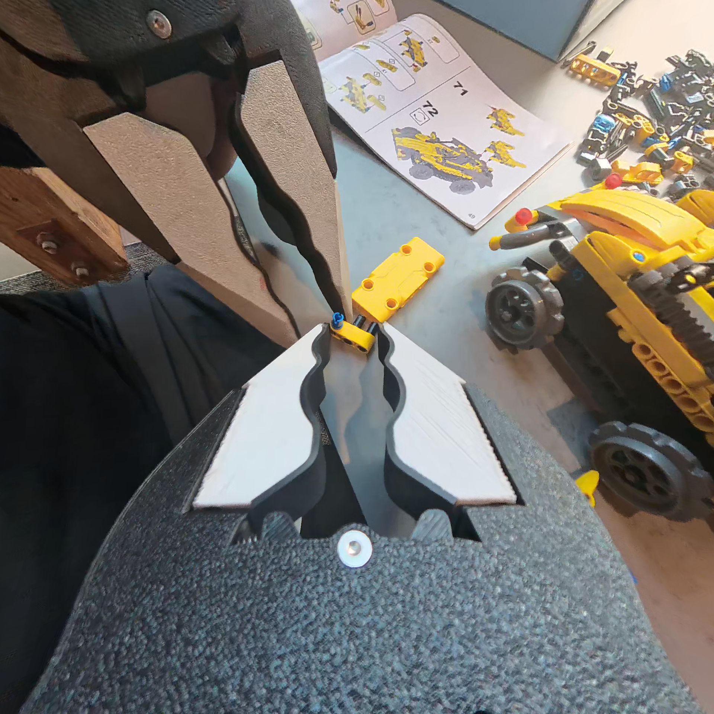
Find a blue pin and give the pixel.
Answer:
(337, 318)

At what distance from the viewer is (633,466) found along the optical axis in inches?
4.75

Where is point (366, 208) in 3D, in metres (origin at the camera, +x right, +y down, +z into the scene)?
(0.006, -0.093, 0.187)

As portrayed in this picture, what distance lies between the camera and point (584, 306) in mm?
139

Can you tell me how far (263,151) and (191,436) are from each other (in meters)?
0.10

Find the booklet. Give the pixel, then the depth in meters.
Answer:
(436, 116), 0.216 meters

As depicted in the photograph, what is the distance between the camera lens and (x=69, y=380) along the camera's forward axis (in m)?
0.17

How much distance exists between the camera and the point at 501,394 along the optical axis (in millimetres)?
150

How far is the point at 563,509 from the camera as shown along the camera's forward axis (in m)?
0.06

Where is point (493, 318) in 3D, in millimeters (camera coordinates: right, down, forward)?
(71, -20, 156)

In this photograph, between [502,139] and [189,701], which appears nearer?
[189,701]

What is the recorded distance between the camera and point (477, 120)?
0.726 feet

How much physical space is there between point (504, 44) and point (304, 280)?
0.29m

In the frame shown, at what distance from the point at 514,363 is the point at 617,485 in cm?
6.6

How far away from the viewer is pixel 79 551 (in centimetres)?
13.2

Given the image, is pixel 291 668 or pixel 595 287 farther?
pixel 595 287

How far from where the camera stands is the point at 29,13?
0.07 meters

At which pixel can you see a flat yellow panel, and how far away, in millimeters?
(398,279), 162 millimeters

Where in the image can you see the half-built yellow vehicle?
(633, 293)

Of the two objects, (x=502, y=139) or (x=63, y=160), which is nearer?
(x=63, y=160)

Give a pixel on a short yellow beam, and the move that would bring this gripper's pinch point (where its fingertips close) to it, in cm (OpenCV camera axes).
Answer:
(352, 334), offset (-0.2, 0.3, -0.6)

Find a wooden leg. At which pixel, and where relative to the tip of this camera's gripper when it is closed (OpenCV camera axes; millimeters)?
(58, 228), offset (-741, -306, 591)

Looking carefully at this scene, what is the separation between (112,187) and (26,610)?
156mm
